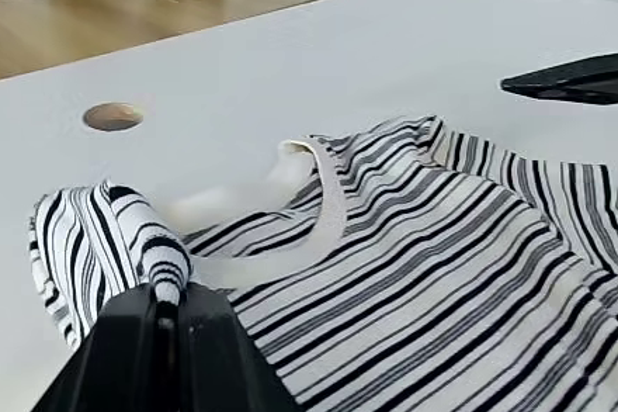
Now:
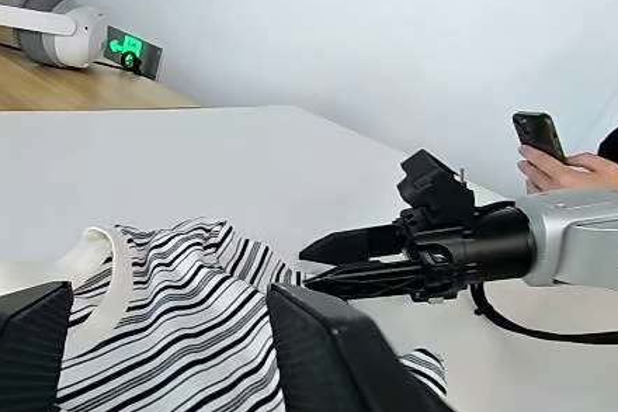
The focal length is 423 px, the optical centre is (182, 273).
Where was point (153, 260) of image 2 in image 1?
[361, 166]
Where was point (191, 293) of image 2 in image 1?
[411, 195]
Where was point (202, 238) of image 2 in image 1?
[413, 137]
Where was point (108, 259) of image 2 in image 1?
[314, 170]
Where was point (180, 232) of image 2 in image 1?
[384, 133]
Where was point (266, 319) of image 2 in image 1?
[512, 214]
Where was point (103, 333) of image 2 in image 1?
[331, 243]
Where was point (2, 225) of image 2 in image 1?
[197, 152]
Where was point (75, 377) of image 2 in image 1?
[315, 286]
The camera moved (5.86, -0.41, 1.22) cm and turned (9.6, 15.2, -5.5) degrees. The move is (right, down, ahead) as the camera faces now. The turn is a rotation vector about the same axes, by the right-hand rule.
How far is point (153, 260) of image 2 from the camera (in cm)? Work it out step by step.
Same point in image 1: (361, 166)
Lens distortion: small
Corrected for the turn = (361, 166) rotated by (-9.6, -15.2, 5.5) degrees = (242, 255)
Disparity in x = 242 − 153 = 89 px
Pixels from centre = 242 − 182 = 60 px
Depth = (focal length × move right − pixels from centre × move ahead) ÷ disparity = (423 × 5.86 − 60 × 1.22) ÷ 89 = (2478.78 − 73.2) ÷ 89 = 2405.58 ÷ 89 = 27.0 cm
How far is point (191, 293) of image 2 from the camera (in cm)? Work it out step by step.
Same point in image 1: (411, 195)
Lens distortion: small
Corrected for the turn = (411, 195) rotated by (-9.6, -15.2, 5.5) degrees = (282, 286)
Disparity in x = 282 − 191 = 91 px
Pixels from centre = 282 − 182 = 100 px
Depth = (focal length × move right − pixels from centre × move ahead) ÷ disparity = (423 × 5.86 − 100 × 1.22) ÷ 91 = (2478.78 − 122) ÷ 91 = 2356.78 ÷ 91 = 25.9 cm
